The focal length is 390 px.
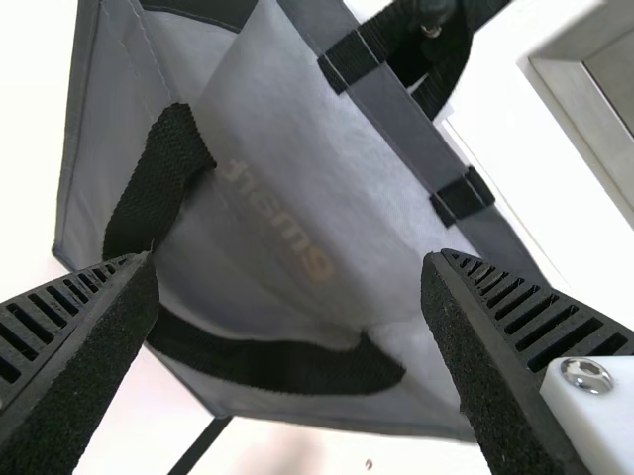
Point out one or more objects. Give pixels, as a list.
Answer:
- shiny screw (586, 374)

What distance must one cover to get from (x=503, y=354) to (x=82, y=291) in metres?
0.093

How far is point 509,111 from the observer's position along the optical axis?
371 mm

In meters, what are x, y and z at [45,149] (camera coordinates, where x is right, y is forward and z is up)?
(-0.344, 0.486, 0.110)

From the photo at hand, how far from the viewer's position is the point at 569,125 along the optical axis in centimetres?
35.7

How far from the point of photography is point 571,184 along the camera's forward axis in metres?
0.385

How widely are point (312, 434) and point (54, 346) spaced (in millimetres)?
554

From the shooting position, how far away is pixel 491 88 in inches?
14.25

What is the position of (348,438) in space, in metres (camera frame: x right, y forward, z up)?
(0.046, 0.587, -0.307)

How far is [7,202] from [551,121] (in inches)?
23.11

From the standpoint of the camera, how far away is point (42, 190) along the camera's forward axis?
46.9 cm

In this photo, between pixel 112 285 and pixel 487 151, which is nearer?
pixel 112 285

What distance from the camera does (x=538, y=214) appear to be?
16.56 inches

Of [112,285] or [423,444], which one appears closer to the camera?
[112,285]

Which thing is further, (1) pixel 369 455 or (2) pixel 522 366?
(1) pixel 369 455

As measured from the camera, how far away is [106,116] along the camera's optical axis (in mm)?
211

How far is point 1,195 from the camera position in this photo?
1.453 ft

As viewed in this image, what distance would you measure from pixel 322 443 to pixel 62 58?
61.0 cm
